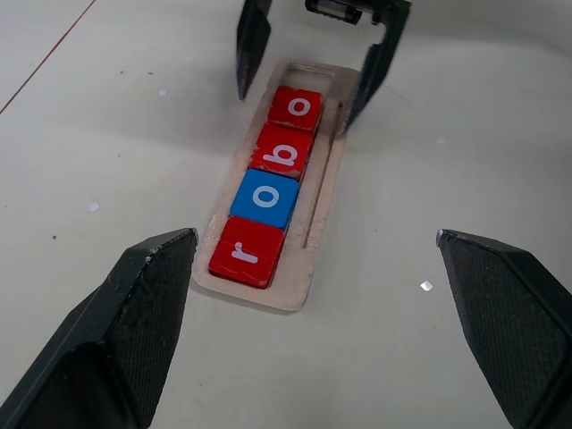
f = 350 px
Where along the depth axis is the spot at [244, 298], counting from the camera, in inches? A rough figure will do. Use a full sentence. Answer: The range from the camera to the spot at [244, 298] is 7 inches.
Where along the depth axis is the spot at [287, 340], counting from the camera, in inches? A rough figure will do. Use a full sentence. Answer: The range from the camera to the spot at [287, 340] is 6 inches.
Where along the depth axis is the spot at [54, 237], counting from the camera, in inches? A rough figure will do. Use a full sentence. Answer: The range from the camera to the spot at [54, 237] is 7 inches.
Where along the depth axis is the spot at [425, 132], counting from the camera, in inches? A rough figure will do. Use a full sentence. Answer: The range from the camera to the spot at [425, 132] is 9 inches.
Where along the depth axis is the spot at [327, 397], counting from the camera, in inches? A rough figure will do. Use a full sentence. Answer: The range from the camera to the spot at [327, 397] is 6 inches.
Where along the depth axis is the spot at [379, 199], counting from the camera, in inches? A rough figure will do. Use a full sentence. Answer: The range from the camera to the spot at [379, 199] is 8 inches.
